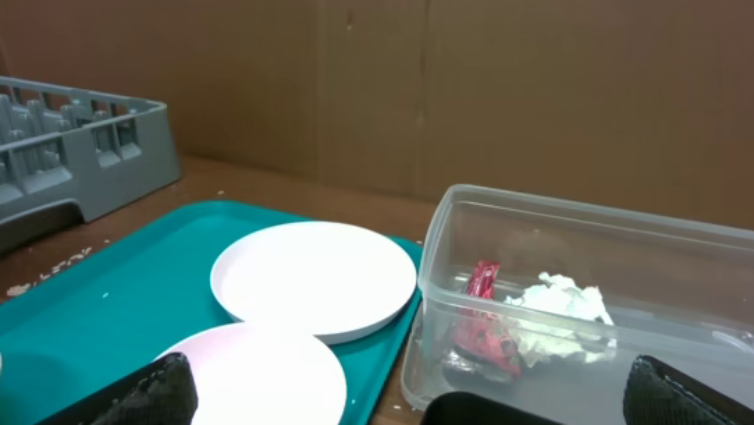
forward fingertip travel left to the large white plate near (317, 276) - 0.299 m
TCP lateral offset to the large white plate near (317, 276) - left: 0.089 m
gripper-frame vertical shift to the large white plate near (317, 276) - down: 0.166 m
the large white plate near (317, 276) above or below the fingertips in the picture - above
